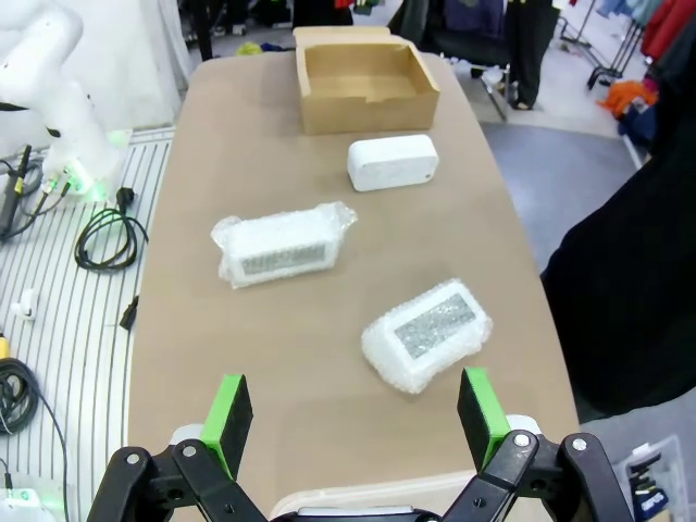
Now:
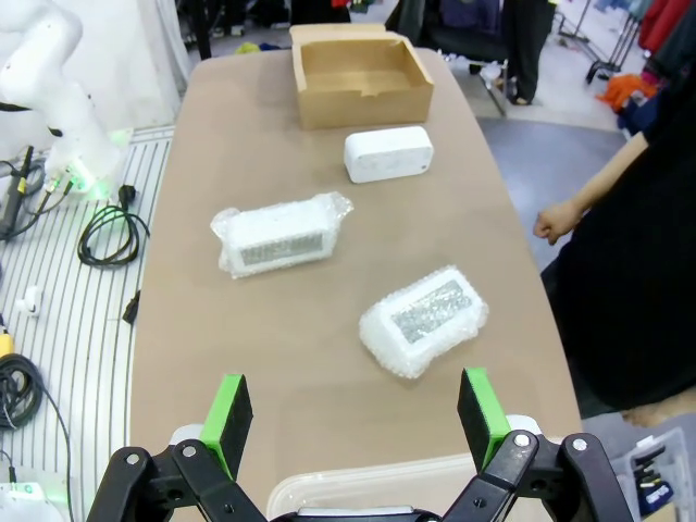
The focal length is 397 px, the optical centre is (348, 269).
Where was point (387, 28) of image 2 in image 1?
[392, 32]
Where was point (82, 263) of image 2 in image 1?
[78, 267]
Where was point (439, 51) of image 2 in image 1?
[442, 55]
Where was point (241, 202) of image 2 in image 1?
[242, 208]
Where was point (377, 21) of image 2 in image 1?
[380, 23]
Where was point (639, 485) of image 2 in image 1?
[635, 492]
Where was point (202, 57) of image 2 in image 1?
[204, 57]
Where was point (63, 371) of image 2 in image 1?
[59, 377]
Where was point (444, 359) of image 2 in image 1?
[447, 373]
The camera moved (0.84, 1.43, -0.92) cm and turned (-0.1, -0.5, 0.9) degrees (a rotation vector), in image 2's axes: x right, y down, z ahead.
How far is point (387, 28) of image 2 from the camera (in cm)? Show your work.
Match in image 1: (392, 32)
Lens distortion: too large to triangulate
Estimated depth ≈ 209.1 cm
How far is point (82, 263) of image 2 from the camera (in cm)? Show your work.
Match in image 1: (78, 267)
Lens distortion: too large to triangulate
Estimated depth ≈ 68.6 cm
